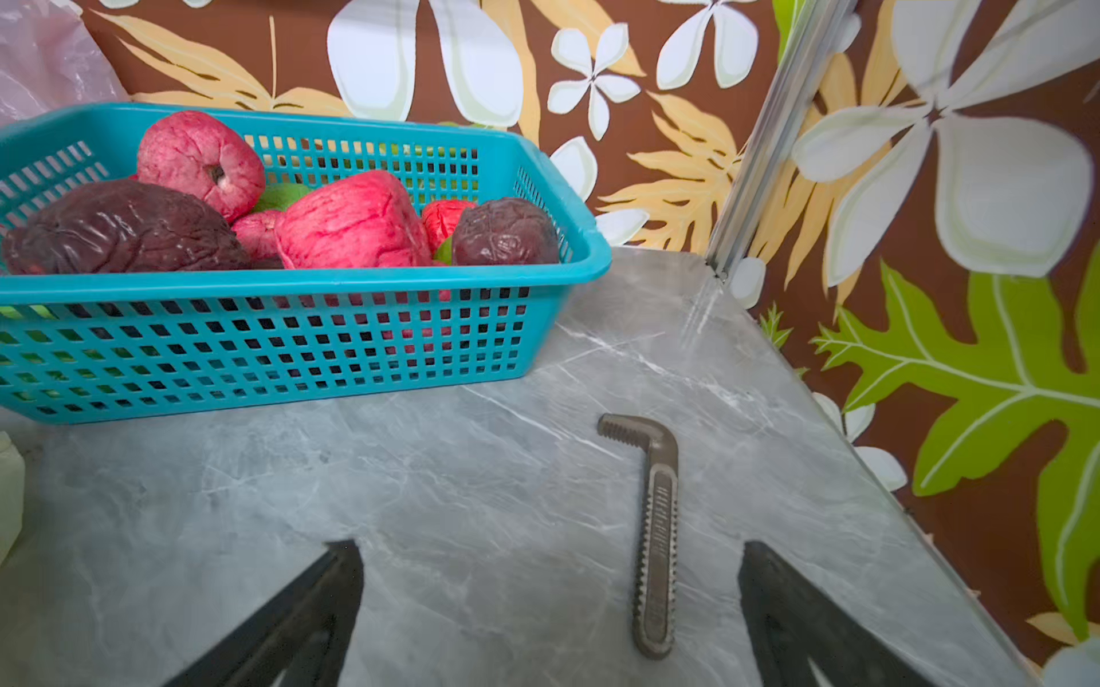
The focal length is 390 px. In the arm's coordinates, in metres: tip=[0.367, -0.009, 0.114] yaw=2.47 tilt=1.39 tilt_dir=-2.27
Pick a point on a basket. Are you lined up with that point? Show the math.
Basket: at (266, 284)
Where the gripper would land if lowered straight down: below the picture
Gap right in the picture ≈ -0.120 m
Gap up in the picture ≈ 0.096 m
Picture right, in the arm's axes = (cos(yaw), sin(yaw)) = (cos(2.47), sin(2.47)) = (-0.783, 0.622)
Picture up, in the arm's axes = (-sin(yaw), cos(yaw)) = (-0.622, -0.783)
Move = gap right · picture right + gap up · picture up = -0.120 · (-0.783, 0.622) + 0.096 · (-0.622, -0.783) = (0.034, -0.150) m
Target = tip + move = (0.367, -0.009) + (0.034, -0.150) = (0.401, -0.159) m
Length of the move = √(0.034² + (-0.150)²) = 0.154 m
Lined up (within 0.02 m)? 0.154 ≥ 0.02, so no
